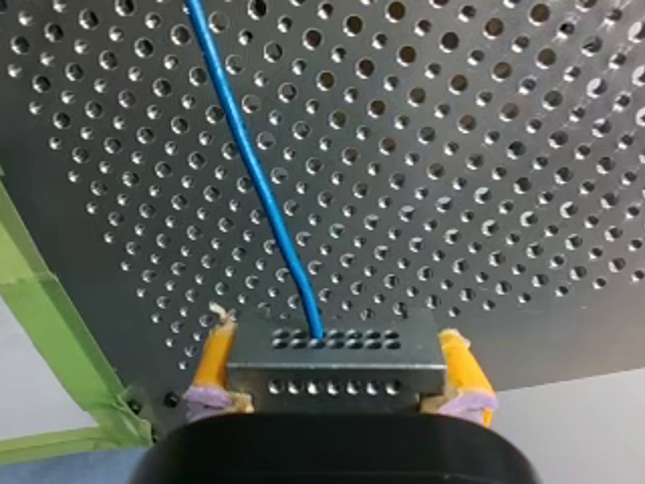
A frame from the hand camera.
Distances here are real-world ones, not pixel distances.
pixel (400, 273) → pixel (569, 57) length - 14.0 cm
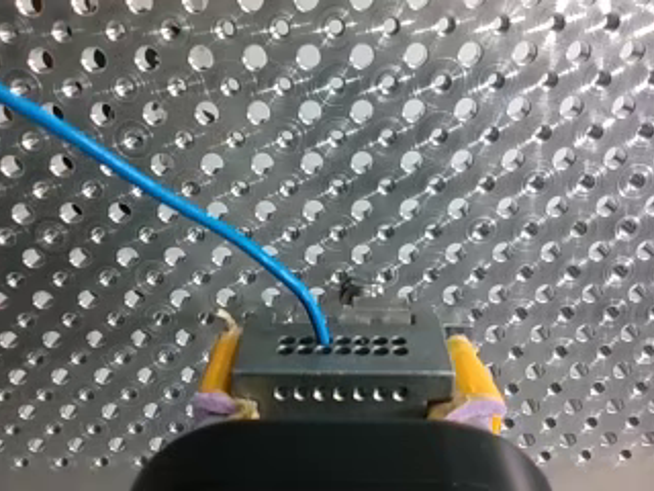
pixel (203, 273) → pixel (209, 305) length - 1.5 cm
